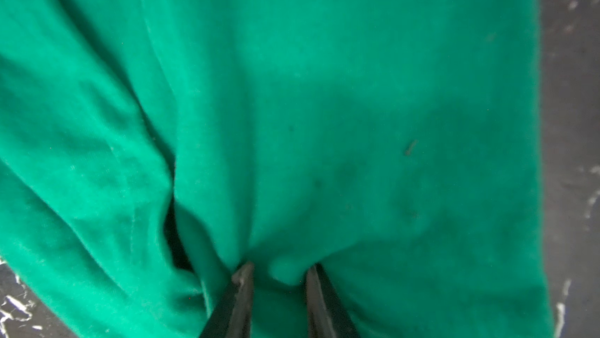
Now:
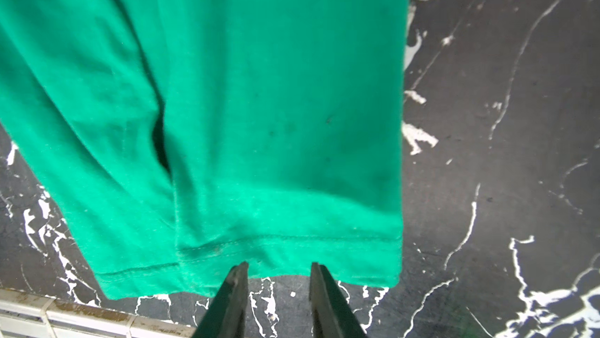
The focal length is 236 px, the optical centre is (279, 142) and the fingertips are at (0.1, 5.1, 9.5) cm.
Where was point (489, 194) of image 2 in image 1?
[585, 294]
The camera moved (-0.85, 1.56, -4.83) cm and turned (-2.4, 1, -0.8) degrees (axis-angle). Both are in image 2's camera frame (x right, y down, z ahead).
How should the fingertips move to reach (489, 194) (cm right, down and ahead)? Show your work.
Match in image 1: (585, 294)
Lens distortion: small
Without the rotation = (585, 294) rotated by (2.4, -1, 0.8) degrees = (565, 281)
Parallax in y = 281 − 194 = 87 px
Pixels from centre = 281 − 142 = 139 px
Depth = (focal length × move down − pixels from centre × move ahead) / parallax = (236 × 1.56 − 139 × (-4.83)) / 87 = (368.16 − (-671.37)) / 87 = 1039.53 / 87 = 11.9 cm
Right of the camera ≈ 10.6 cm
Down from the camera ≈ 2.4 cm
Offset = (right, down, depth) − fingertips = (10.6, 2.4, 11.9) − (0.1, 5.1, 9.5) = (10.5, -2.7, 2.4) cm
Between the fingers? no
